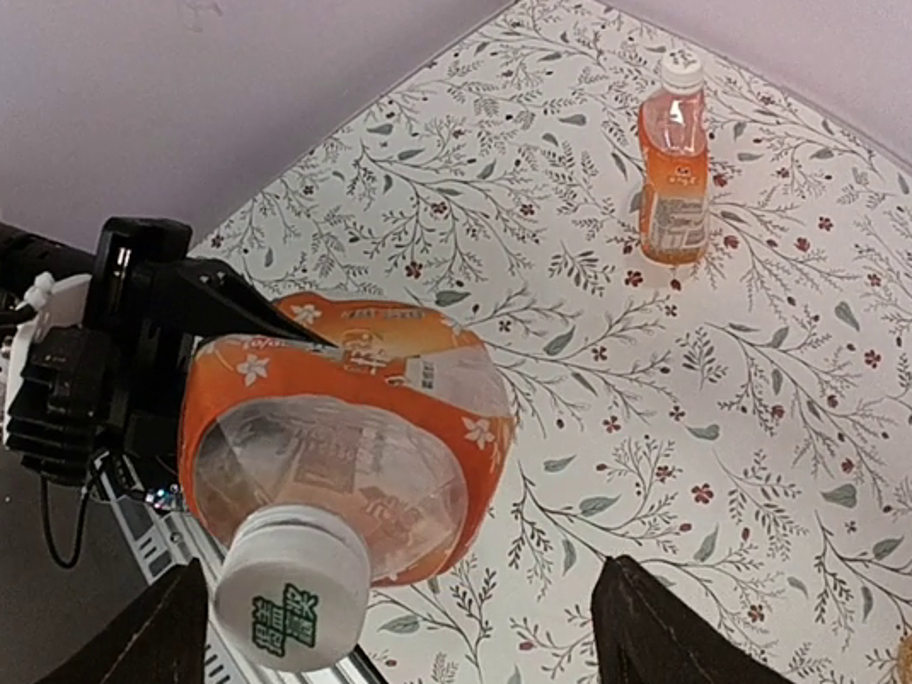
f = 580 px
- In the camera view, does sliding the bottle at (672, 113) toward the white cap at (290, 599) mean moving it right or left?
- Left
- With the origin at the bottle at (672, 113) and x increasing to the right in the image, is the white cap at (290, 599)'s x coordinate negative or positive?
- Negative
- Which wording, closer to or farther from, turns 'the white cap at (290, 599) is ___ the lens than the bottle at (672, 113)' into an incorrect statement?
- Farther from
- Scanning this photo from top to bottom, which do you reach first, the bottle at (672, 113) or the white cap at (290, 599)?
- The bottle
